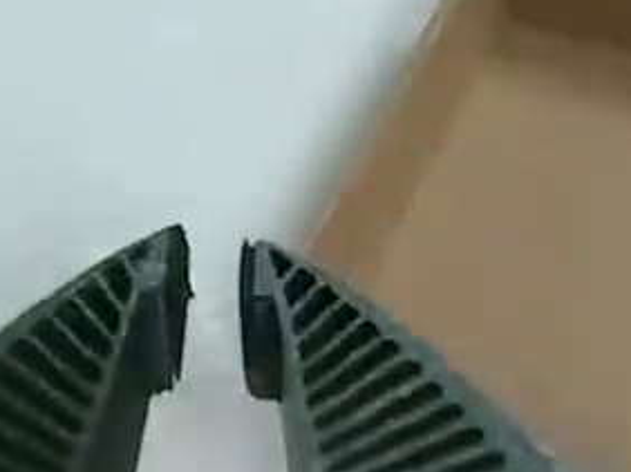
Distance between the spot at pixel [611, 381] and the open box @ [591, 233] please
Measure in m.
around 0.049 m
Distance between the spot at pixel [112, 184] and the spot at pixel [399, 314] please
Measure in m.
around 0.119 m
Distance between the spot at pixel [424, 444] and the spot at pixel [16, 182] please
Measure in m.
around 0.312 m
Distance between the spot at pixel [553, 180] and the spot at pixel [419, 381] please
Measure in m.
around 0.249 m
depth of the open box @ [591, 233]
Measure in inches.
around 12.9 in
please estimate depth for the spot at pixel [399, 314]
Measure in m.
around 0.325 m
